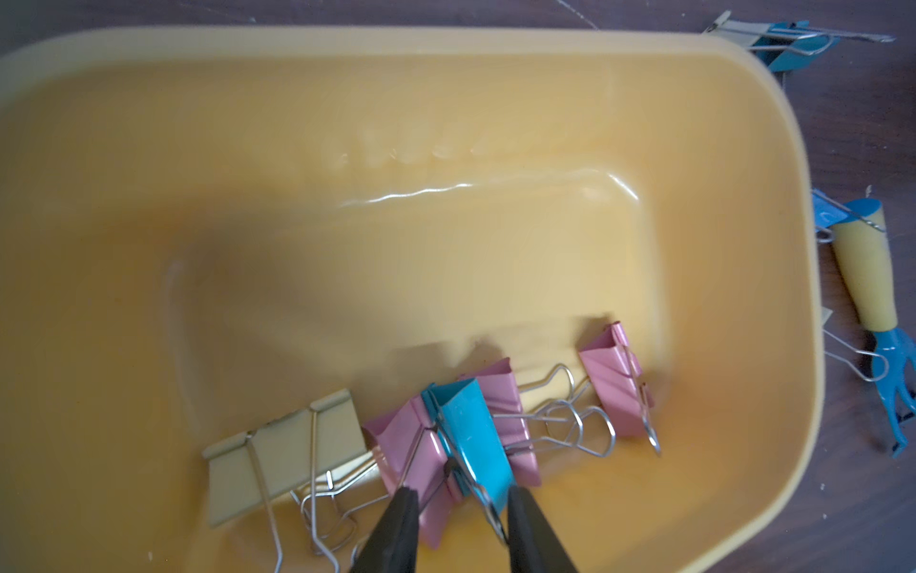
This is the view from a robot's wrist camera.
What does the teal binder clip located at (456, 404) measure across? The real-world width of the teal binder clip located at (456, 404) is close to 0.021 m.
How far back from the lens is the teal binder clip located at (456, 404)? Relative to the camera, the teal binder clip located at (456, 404) sits at a depth of 0.128 m.
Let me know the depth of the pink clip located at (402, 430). The pink clip located at (402, 430) sits 0.128 m from the camera.
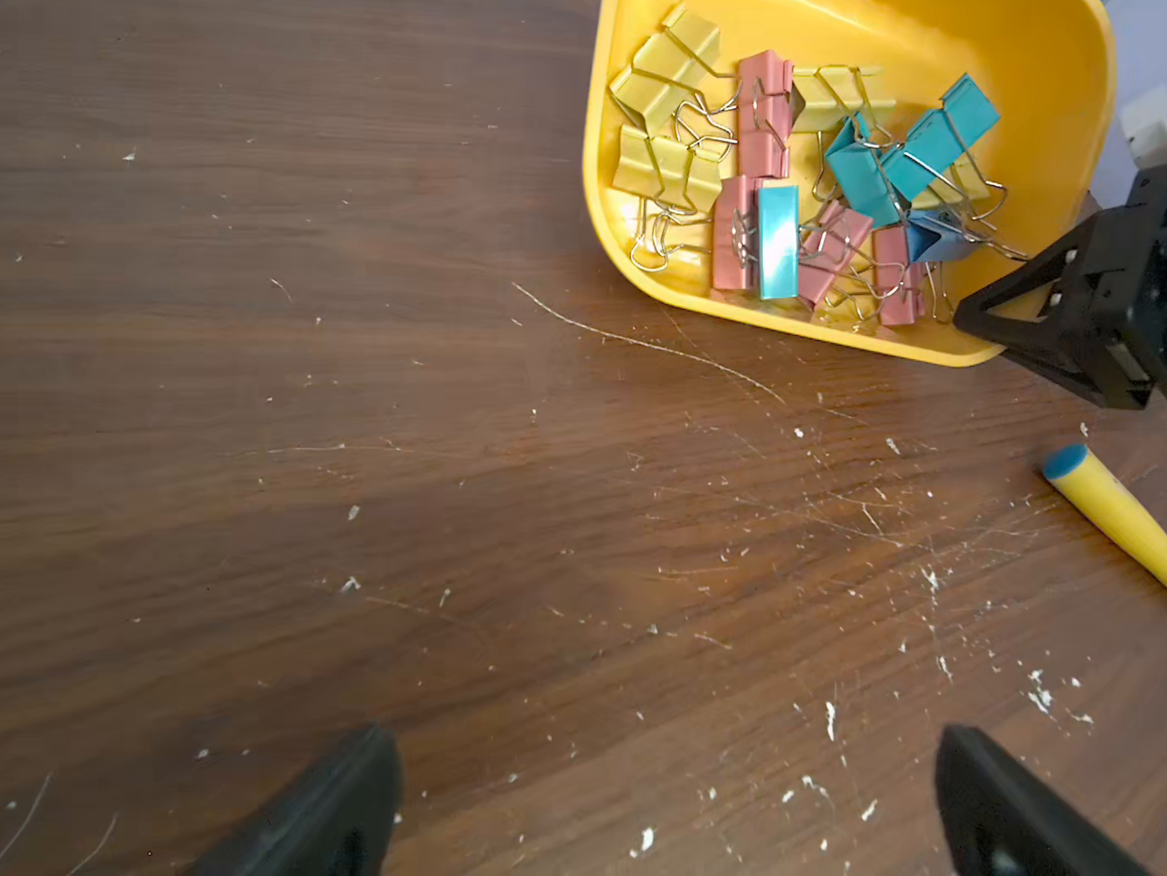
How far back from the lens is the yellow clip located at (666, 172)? Relative to the camera, the yellow clip located at (666, 172) sits at a depth of 0.264 m.
